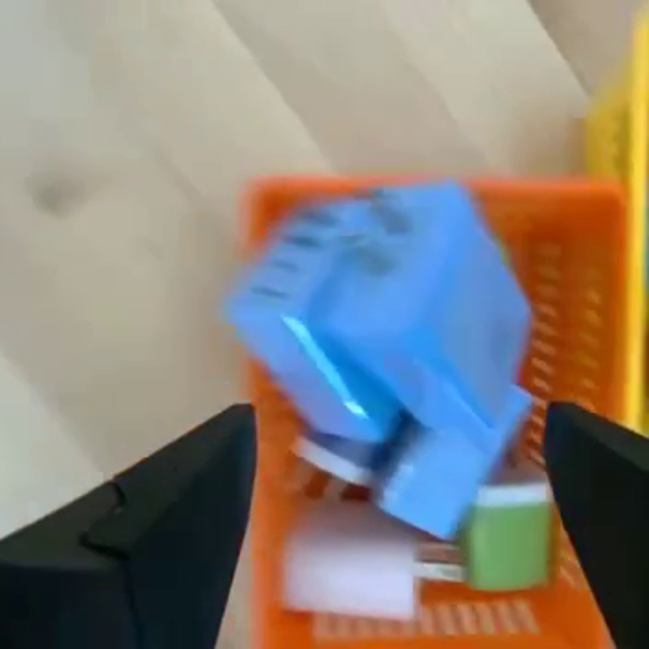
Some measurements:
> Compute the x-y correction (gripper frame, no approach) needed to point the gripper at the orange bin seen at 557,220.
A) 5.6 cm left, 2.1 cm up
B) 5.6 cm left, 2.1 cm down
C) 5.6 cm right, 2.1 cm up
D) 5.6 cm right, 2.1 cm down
C)
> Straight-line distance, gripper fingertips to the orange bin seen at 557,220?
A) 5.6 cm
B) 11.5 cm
B)
